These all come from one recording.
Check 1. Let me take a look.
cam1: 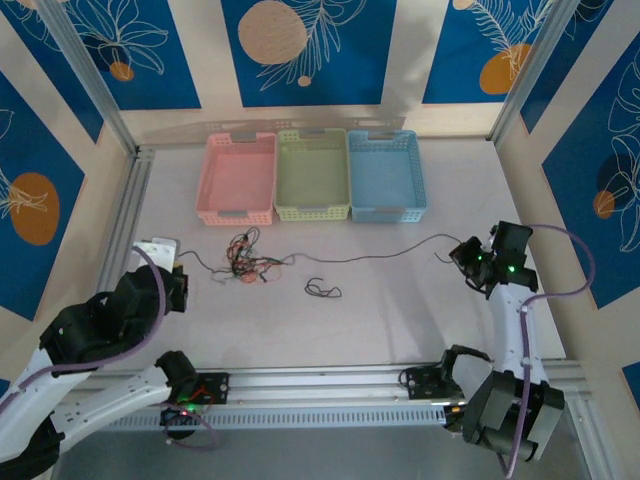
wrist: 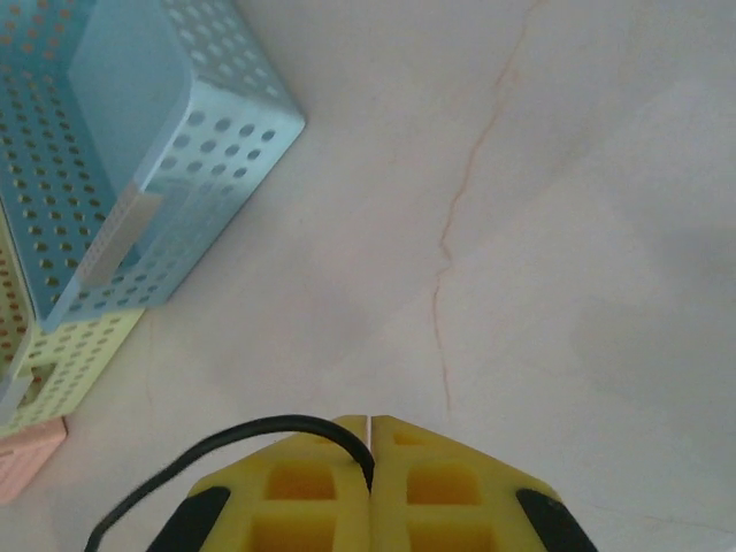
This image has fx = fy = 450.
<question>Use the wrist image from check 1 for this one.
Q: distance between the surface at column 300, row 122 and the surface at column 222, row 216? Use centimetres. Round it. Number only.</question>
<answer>8</answer>
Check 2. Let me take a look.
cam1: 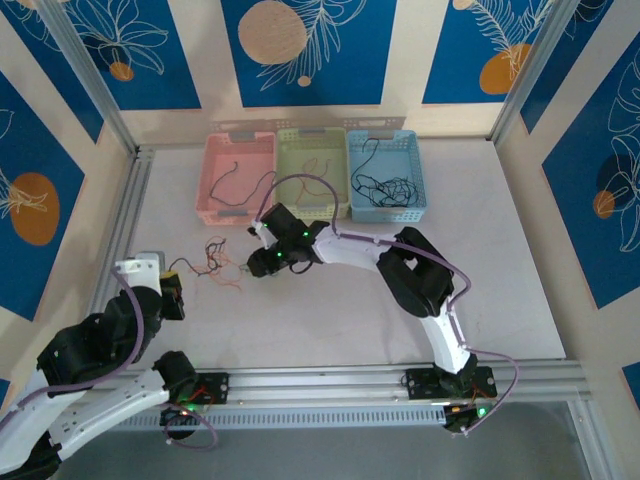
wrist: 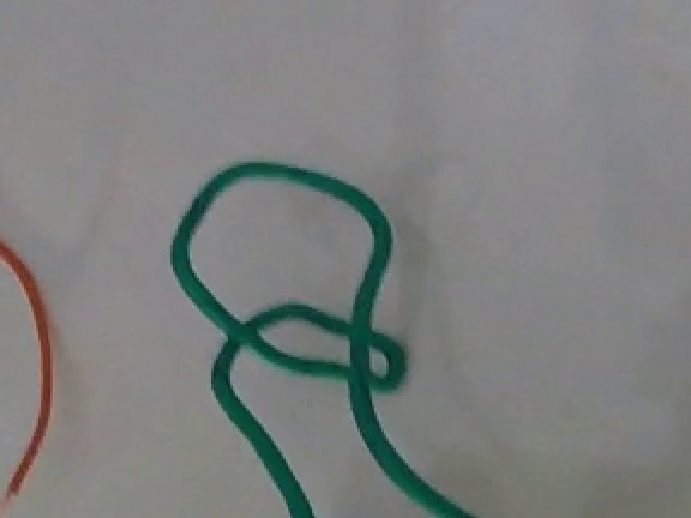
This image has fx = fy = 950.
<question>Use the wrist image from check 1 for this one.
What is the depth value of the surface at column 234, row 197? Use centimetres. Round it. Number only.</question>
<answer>27</answer>
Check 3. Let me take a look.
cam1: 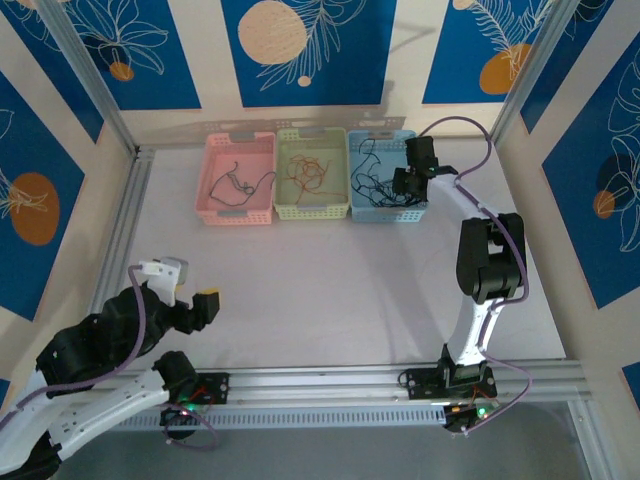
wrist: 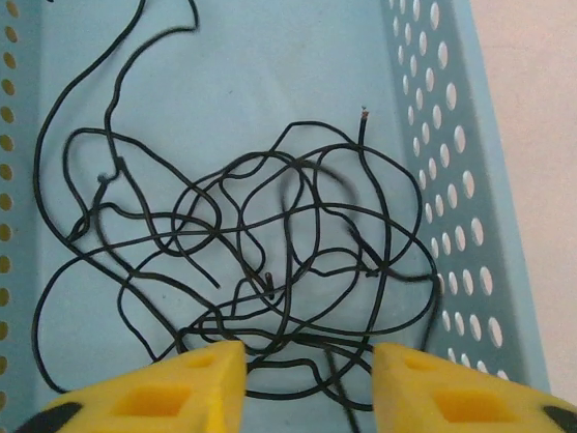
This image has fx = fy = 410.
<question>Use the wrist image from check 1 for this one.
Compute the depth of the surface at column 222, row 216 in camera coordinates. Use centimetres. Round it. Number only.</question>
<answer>29</answer>
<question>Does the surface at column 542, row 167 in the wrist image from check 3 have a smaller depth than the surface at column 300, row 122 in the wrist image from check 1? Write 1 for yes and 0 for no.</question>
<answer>1</answer>
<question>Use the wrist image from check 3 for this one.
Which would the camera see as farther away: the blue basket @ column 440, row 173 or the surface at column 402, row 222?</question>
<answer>surface at column 402, row 222</answer>
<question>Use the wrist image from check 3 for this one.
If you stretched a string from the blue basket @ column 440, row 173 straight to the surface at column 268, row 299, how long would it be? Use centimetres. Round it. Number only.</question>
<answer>10</answer>
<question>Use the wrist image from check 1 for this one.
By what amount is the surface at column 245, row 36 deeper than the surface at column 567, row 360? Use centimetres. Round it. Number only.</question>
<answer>8</answer>
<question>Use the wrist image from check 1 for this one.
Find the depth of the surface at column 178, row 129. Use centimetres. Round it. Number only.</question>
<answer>20</answer>
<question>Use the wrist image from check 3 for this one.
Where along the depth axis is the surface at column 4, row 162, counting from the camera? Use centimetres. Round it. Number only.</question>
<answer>20</answer>
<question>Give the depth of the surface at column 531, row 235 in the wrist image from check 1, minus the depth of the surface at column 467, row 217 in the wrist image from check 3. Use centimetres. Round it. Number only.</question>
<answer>6</answer>
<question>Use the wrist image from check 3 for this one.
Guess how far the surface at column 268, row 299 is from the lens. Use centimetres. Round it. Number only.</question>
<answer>19</answer>
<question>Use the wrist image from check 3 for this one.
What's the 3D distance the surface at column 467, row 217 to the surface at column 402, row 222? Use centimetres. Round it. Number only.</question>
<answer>6</answer>
